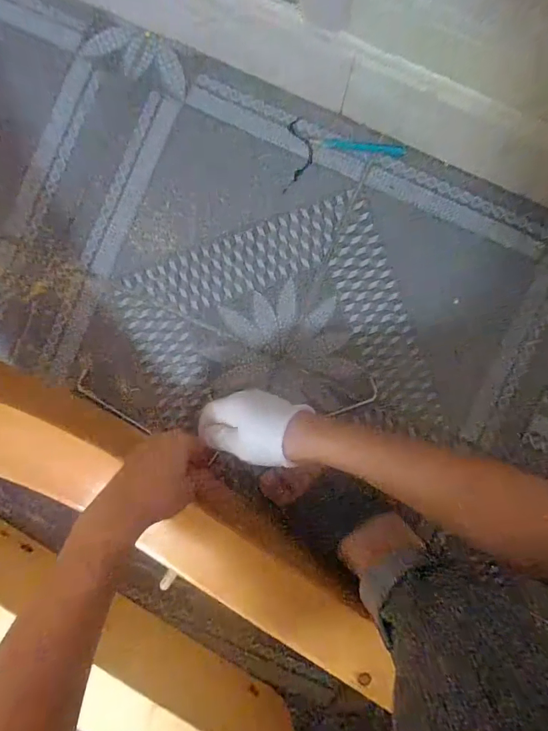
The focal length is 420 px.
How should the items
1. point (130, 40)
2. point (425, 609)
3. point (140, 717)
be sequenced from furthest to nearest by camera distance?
point (130, 40), point (140, 717), point (425, 609)

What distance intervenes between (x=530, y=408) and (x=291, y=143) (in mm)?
426

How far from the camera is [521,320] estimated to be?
0.495 m

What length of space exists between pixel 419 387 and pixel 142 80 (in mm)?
491

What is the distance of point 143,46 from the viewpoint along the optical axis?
19.33 inches

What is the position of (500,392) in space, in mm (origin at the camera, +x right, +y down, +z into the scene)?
(276, 33, 509)

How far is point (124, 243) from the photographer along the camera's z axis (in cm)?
50.3

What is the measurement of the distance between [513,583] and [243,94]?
550mm

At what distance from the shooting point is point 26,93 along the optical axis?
0.494 meters

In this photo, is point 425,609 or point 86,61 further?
point 86,61

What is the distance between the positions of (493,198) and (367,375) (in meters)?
0.252

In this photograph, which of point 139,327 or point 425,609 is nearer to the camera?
point 425,609

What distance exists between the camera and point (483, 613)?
0.977 feet

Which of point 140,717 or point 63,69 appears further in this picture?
point 63,69

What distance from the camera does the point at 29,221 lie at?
19.87 inches

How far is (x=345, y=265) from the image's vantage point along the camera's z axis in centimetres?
49.9

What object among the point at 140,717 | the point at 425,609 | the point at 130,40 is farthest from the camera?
the point at 130,40

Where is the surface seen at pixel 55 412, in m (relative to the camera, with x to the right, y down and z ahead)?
(-0.255, 0.055, 0.488)

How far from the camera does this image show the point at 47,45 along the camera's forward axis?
0.491m

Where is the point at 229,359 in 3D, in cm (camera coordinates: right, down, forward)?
(-5.4, -0.8, 50.5)

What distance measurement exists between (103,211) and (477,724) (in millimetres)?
586

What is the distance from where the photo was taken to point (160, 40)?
1.601ft

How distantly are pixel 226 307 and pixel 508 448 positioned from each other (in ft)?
1.242
